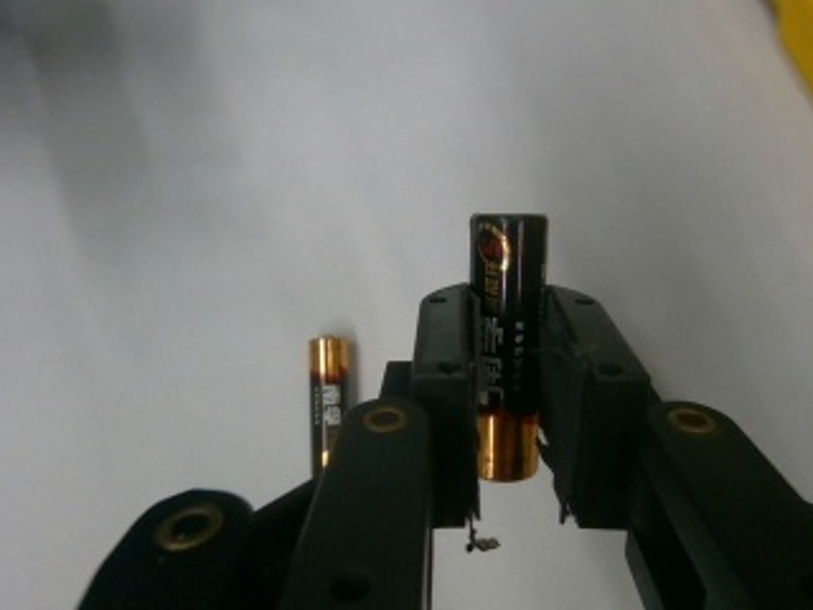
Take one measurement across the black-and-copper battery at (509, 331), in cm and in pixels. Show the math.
Actual size ≈ 4.4 cm
Edges: (509, 214), (509, 479)
Size in pixels = 479 - 214 = 265 px
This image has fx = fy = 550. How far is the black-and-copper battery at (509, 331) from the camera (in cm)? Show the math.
Depth = focal length · actual size / size in pixels = 550 · 4.4 / 265 = 9.1 cm
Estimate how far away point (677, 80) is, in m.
0.222
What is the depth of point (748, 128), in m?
0.217
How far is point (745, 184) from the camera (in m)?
0.213
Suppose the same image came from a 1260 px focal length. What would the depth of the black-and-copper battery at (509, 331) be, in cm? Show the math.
Depth = focal length · actual size / size in pixels = 1260 · 4.4 / 265 = 20.9 cm
